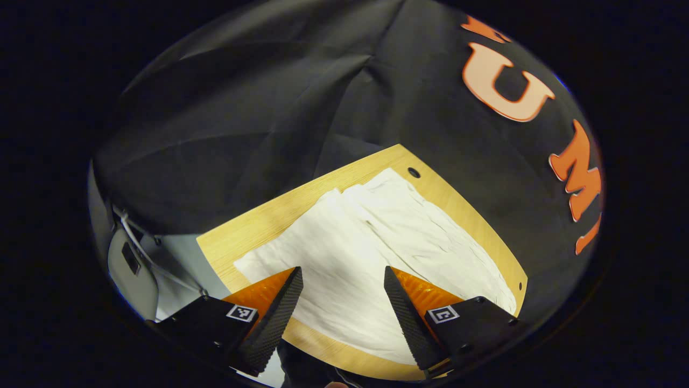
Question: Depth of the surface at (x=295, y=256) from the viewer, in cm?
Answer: It's roughly 25.5 cm from the lens.

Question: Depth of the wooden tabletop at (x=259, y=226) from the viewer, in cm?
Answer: It's roughly 27.6 cm from the lens.

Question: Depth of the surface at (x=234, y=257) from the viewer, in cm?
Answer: It's roughly 22.0 cm from the lens.

